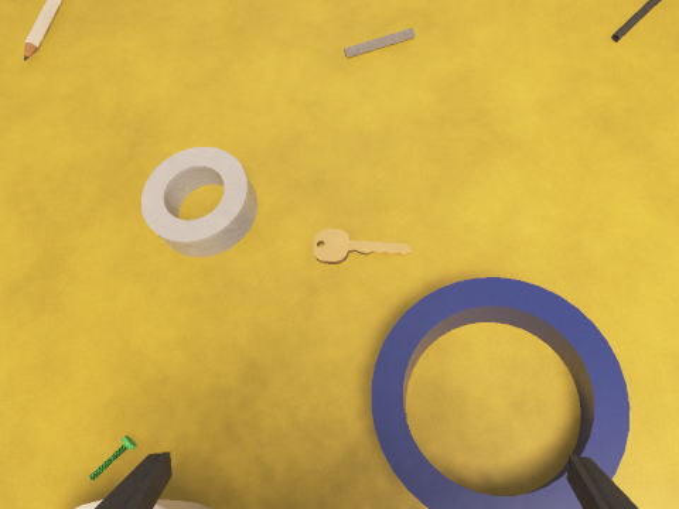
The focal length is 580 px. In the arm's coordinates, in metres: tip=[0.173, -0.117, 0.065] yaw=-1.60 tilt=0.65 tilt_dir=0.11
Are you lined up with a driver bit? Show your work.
Driver bit: pixel (379, 43)
Spot straight below the gripper: (395, 482)
Offset right in the picture ≈ -0.007 m
Offset up in the picture ≈ 0.242 m
Picture right, in the arm's axes = (cos(yaw), sin(yaw)) = (cos(-1.60), sin(-1.60)) = (-0.029, -1.000)
Picture up, in the arm's axes = (-sin(yaw), cos(yaw)) = (1.000, -0.029)
Move = offset right · picture right + offset up · picture up = -0.007 · (-0.029, -1.000) + 0.242 · (1.000, -0.029) = (0.242, 0.000) m
New position = tip + move = (0.173, -0.117) + (0.242, 0.000) = (0.415, -0.117) m
Distance to move = √(0.242² + 0.000²) = 0.242 m
Lined up (within 0.02 m)? 0.242 ≥ 0.02, so no
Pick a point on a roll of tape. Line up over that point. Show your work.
Roll of tape: pixel (532, 318)
Spot straight below the gripper: (395, 482)
Offset right in the picture ≈ 0.061 m
Offset up in the picture ≈ 0.066 m
Picture right, in the arm's axes = (cos(yaw), sin(yaw)) = (cos(-1.60), sin(-1.60)) = (-0.029, -1.000)
Picture up, in the arm's axes = (-sin(yaw), cos(yaw)) = (1.000, -0.029)
Move = offset right · picture right + offset up · picture up = 0.061 · (-0.029, -1.000) + 0.066 · (1.000, -0.029) = (0.064, -0.063) m
New position = tip + move = (0.173, -0.117) + (0.064, -0.063) = (0.237, -0.180) m
Distance to move = √(0.064² + (-0.063)²) = 0.090 m
Lined up to begin with (within 0.02 m)? 0.090 ≥ 0.02, so no
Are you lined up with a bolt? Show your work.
Bolt: pixel (115, 455)
Spot straight below the gripper: (395, 482)
Offset right in the picture ≈ -0.125 m
Offset up in the picture ≈ 0.010 m
Picture right, in the arm's axes = (cos(yaw), sin(yaw)) = (cos(-1.60), sin(-1.60)) = (-0.029, -1.000)
Picture up, in the arm's axes = (-sin(yaw), cos(yaw)) = (1.000, -0.029)
Move = offset right · picture right + offset up · picture up = -0.125 · (-0.029, -1.000) + 0.010 · (1.000, -0.029) = (0.014, 0.125) m
New position = tip + move = (0.173, -0.117) + (0.014, 0.125) = (0.187, 0.008) m
Distance to move = √(0.014² + 0.125²) = 0.126 m
Lined up (within 0.02 m)? 0.126 ≥ 0.02, so no
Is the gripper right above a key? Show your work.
Key: pixel (345, 246)
Spot straight below the gripper: (395, 482)
Offset right in the picture ≈ -0.024 m
Offset up in the picture ≈ 0.110 m
Picture right, in the arm's axes = (cos(yaw), sin(yaw)) = (cos(-1.60), sin(-1.60)) = (-0.029, -1.000)
Picture up, in the arm's axes = (-sin(yaw), cos(yaw)) = (1.000, -0.029)
Move = offset right · picture right + offset up · picture up = -0.024 · (-0.029, -1.000) + 0.110 · (1.000, -0.029) = (0.111, 0.021) m
New position = tip + move = (0.173, -0.117) + (0.111, 0.021) = (0.284, -0.096) m
Distance to move = √(0.111² + 0.021²) = 0.113 m
Lined up (within 0.02 m)? 0.113 ≥ 0.02, so no
